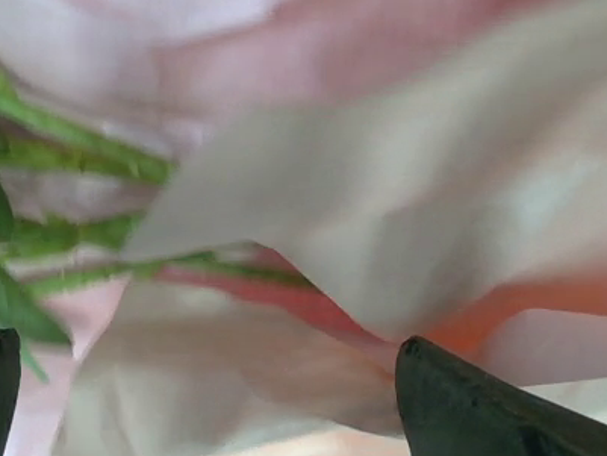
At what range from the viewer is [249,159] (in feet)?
0.522

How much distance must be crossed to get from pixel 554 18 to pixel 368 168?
0.154 ft

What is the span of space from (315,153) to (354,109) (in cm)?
1.3

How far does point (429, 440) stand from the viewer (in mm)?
129

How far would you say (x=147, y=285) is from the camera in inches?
7.37

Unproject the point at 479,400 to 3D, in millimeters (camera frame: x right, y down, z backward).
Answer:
(27, 27, -107)

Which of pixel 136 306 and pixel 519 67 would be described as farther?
pixel 136 306

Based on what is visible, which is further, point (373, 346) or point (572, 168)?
point (373, 346)

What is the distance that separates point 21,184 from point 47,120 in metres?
0.031

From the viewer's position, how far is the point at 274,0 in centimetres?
14.5

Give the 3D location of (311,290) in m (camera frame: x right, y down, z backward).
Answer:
(0.002, 0.017, -0.181)

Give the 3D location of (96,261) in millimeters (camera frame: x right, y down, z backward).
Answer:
(-62, 10, -189)

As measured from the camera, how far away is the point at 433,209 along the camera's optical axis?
0.155m

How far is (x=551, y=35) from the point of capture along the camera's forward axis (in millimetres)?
141

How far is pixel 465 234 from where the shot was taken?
0.156m

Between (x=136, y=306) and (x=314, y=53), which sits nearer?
(x=314, y=53)

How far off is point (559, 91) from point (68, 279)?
140 millimetres

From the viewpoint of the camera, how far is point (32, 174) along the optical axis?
182 mm

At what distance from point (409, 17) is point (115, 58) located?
6.9 centimetres

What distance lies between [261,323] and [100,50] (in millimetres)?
83

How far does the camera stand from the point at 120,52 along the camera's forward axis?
0.156m
